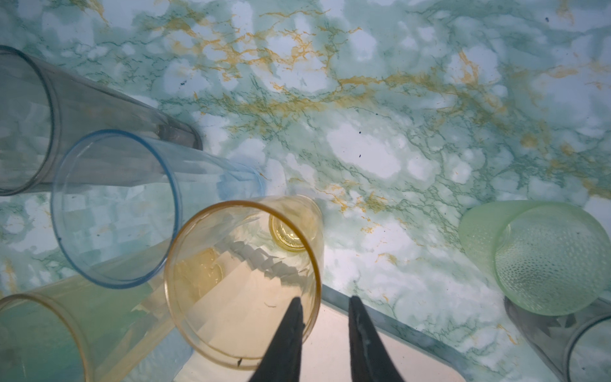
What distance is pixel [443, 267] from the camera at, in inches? 9.0
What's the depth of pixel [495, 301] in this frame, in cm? 21.9
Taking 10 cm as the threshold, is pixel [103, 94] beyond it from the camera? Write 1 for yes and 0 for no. 1
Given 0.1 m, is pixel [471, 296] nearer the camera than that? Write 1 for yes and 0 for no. 0
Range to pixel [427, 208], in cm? 22.8
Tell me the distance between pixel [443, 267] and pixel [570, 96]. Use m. 0.204
